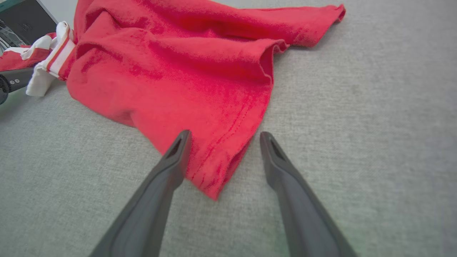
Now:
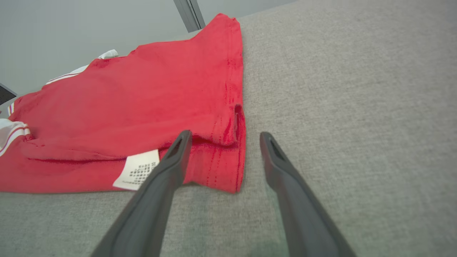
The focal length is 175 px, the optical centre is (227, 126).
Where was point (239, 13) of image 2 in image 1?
out of view
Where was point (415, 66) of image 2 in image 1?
out of view
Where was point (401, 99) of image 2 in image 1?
out of view
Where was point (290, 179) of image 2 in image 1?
on the gripper
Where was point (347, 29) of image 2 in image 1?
out of view
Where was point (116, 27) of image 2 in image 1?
out of view
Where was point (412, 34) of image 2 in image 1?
out of view
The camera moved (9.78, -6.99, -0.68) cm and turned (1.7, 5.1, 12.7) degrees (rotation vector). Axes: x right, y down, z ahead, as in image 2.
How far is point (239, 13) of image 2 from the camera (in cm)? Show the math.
In image 1: out of view, so can't triangulate
Depth by eye ~ 52.9 cm
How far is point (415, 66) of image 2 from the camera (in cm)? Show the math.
In image 1: out of view, so can't triangulate
Depth by eye ~ 13.0 cm
